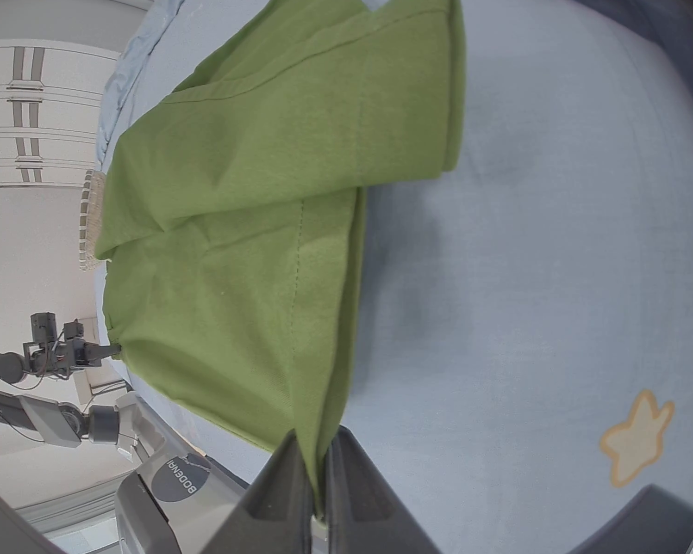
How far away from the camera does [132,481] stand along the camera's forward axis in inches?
5.98

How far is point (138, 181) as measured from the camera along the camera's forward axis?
0.474ft

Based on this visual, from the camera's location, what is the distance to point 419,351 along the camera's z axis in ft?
0.282

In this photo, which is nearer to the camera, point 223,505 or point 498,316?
point 498,316

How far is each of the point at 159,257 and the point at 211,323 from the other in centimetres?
9.6

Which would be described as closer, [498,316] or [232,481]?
[498,316]

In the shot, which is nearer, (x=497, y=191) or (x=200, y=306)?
(x=497, y=191)

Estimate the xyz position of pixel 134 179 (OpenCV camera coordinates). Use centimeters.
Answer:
(-17.1, -8.8, 14.7)

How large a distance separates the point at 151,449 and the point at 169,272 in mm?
333

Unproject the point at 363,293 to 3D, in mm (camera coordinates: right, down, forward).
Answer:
(7, 7, 100)

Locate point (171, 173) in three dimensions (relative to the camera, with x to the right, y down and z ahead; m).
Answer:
(-0.109, -0.070, 0.124)

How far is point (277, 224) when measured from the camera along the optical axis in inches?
4.26

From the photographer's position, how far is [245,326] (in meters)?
0.114

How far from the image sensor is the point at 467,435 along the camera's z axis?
7.4cm

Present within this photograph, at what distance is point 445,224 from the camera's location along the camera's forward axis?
83 mm

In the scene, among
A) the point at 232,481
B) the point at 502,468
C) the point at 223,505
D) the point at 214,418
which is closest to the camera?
the point at 502,468

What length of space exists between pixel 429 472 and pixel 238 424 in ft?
0.354

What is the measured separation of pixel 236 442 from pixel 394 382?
0.147m

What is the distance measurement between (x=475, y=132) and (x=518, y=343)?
0.241ft

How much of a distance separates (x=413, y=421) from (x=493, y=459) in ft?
0.117

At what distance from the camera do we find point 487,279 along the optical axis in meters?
0.076

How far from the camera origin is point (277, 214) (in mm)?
109

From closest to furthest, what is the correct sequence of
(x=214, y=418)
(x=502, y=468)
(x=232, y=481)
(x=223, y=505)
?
1. (x=502, y=468)
2. (x=214, y=418)
3. (x=223, y=505)
4. (x=232, y=481)
